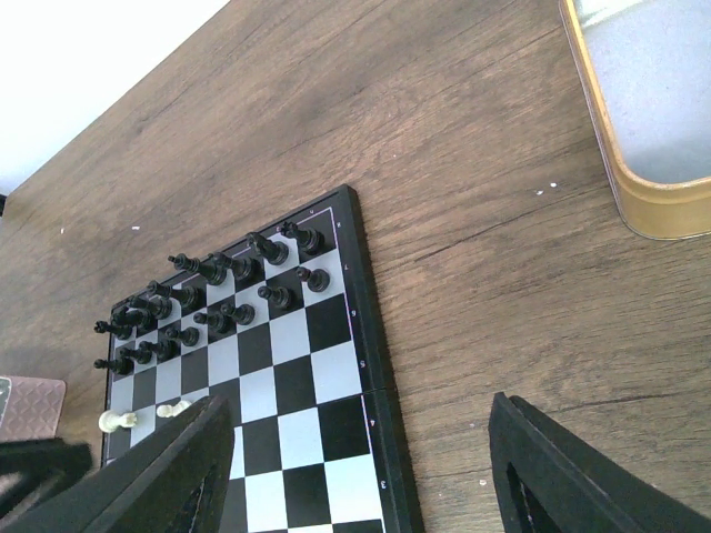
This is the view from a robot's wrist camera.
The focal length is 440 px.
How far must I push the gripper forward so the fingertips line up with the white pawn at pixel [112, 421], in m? Around 0.194 metres forward.
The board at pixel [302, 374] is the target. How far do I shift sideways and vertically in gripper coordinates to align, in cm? The gripper should go 3.6 centimetres left and 10.8 centimetres down.
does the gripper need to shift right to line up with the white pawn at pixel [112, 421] No.
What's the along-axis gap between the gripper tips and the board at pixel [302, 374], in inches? 5.9 inches ahead.
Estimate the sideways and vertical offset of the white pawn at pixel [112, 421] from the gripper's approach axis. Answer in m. Shift 0.204 metres left and 0.196 metres down.
